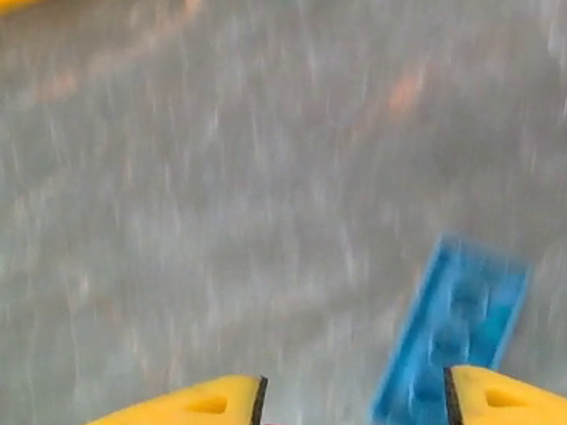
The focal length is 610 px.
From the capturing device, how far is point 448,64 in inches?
9.13

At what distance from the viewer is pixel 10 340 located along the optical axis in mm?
277

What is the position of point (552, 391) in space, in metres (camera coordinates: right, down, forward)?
(0.090, 0.060, 0.198)

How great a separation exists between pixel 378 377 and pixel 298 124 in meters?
0.104

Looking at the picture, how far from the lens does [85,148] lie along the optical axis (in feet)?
0.930

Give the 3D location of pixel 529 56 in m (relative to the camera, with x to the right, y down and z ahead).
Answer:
(0.095, -0.060, 0.221)

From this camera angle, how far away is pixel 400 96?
0.776 feet

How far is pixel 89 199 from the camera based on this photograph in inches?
10.92

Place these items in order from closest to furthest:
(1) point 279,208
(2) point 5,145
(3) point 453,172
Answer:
(3) point 453,172
(1) point 279,208
(2) point 5,145

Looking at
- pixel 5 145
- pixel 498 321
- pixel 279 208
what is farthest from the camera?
pixel 5 145

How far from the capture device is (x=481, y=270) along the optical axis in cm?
19.6

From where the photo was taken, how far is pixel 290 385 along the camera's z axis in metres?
0.230

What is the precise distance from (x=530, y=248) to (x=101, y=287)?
0.571 feet

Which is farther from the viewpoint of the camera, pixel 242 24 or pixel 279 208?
pixel 242 24

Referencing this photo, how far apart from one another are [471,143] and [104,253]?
6.28 inches

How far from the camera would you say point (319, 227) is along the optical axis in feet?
0.780

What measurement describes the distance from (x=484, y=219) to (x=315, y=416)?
0.094 meters

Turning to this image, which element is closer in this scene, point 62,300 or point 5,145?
point 62,300

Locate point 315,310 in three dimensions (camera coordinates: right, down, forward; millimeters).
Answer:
(13, 37, 232)

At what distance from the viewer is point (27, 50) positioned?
308mm

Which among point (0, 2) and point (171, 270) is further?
point (0, 2)

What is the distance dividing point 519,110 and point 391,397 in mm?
114

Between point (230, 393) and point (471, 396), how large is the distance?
0.032 m
